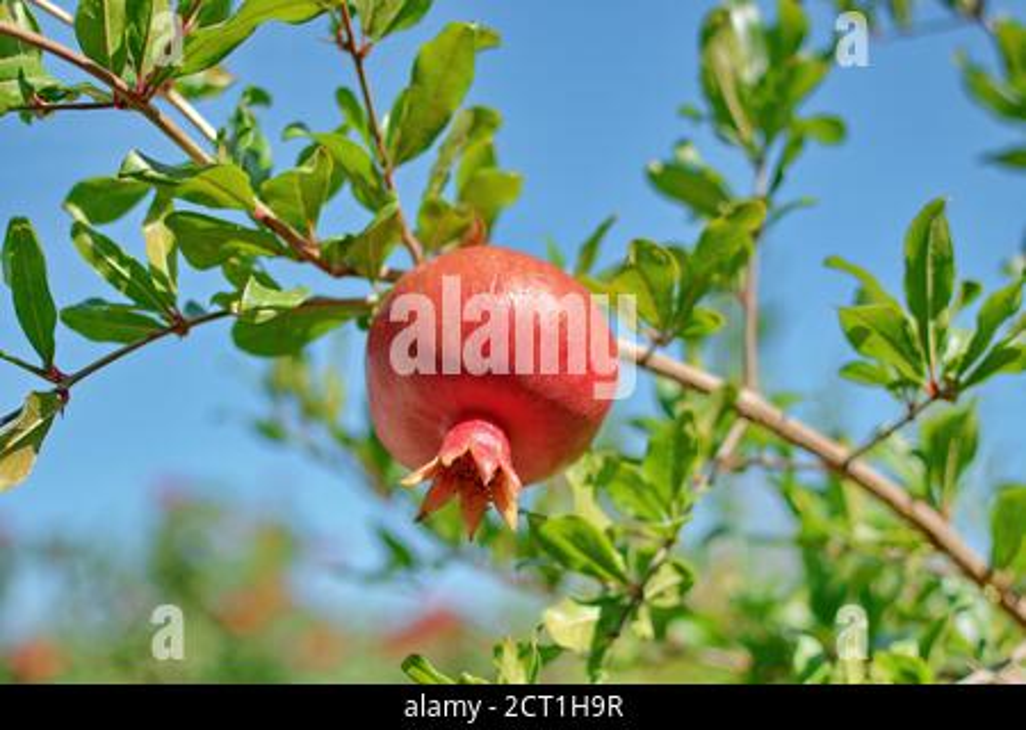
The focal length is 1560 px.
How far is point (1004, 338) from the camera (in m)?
0.55
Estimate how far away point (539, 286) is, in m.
0.49
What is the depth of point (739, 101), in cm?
70.7
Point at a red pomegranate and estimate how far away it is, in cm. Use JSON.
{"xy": [489, 377], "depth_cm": 47.8}
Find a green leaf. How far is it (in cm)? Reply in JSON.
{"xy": [929, 272], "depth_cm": 55.8}
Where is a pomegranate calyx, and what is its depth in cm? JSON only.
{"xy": [470, 475], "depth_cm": 50.0}
